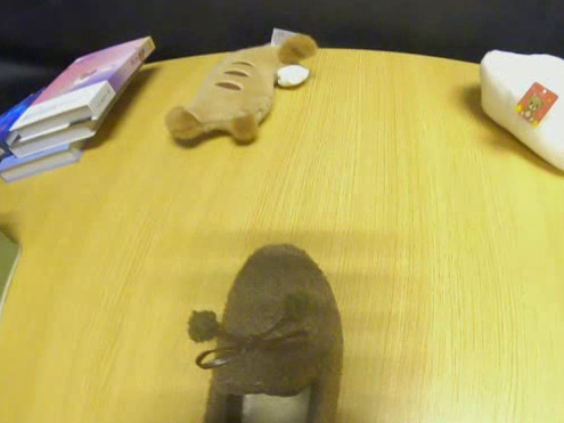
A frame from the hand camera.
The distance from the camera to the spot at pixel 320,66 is 56.9 cm.
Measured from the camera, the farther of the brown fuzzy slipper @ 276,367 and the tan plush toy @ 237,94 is the tan plush toy.
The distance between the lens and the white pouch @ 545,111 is 30.1 cm.
